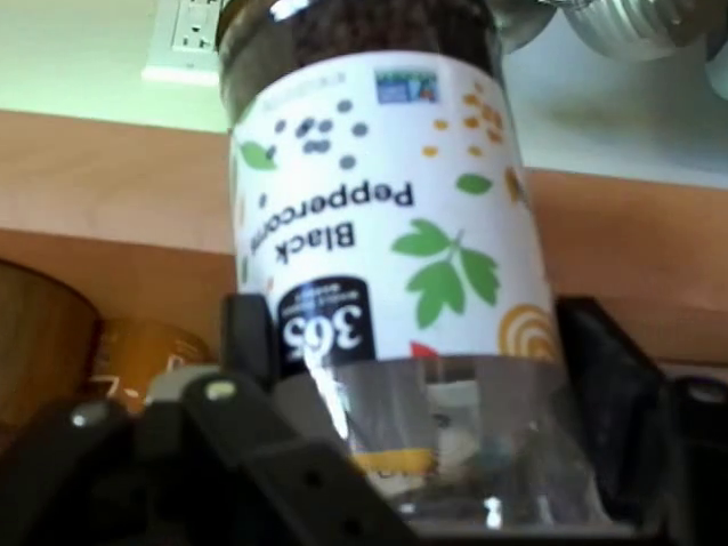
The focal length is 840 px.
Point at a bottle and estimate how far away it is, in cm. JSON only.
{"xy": [389, 261], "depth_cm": 14.5}
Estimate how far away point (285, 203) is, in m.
0.158
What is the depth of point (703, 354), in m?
0.283
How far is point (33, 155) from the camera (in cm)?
26.1
